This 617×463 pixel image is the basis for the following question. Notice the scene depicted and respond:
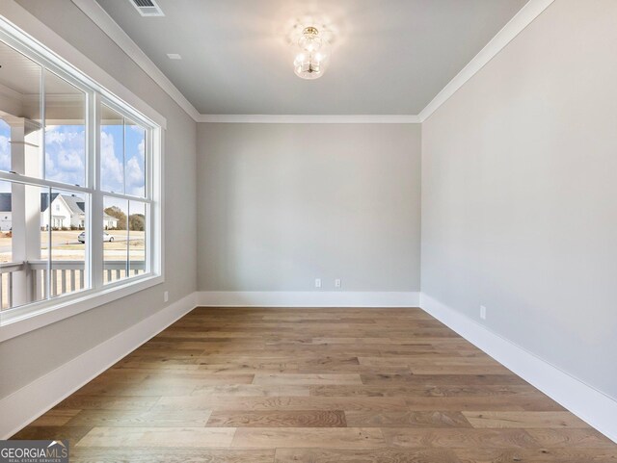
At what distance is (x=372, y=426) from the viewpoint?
1.57m

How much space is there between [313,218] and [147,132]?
2.31 m

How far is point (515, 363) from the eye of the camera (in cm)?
218

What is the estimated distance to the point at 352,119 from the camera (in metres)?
3.94

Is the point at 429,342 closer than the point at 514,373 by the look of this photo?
No

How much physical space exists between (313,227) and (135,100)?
2.55m

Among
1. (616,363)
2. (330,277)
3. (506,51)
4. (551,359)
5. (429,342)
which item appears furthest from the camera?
(330,277)

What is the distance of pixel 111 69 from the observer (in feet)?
7.27

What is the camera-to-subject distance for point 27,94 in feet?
5.49

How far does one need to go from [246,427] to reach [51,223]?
1887 mm

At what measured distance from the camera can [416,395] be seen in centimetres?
188

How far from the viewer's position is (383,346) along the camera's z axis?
2678 mm

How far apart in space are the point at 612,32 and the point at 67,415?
3881mm

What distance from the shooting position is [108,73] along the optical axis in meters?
2.18

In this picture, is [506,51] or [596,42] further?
[506,51]

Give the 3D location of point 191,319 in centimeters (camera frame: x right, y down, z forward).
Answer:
(-150, 112, 342)

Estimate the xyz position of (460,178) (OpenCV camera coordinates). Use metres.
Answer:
(1.69, -0.59, 2.98)

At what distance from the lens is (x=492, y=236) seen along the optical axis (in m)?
2.47

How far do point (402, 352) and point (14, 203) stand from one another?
10.2 feet

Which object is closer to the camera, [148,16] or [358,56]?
[148,16]

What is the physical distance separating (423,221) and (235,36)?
10.6 feet

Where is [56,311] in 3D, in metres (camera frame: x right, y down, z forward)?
(-1.62, 0.52, 1.72)

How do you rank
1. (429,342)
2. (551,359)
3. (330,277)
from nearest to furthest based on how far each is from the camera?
(551,359) < (429,342) < (330,277)
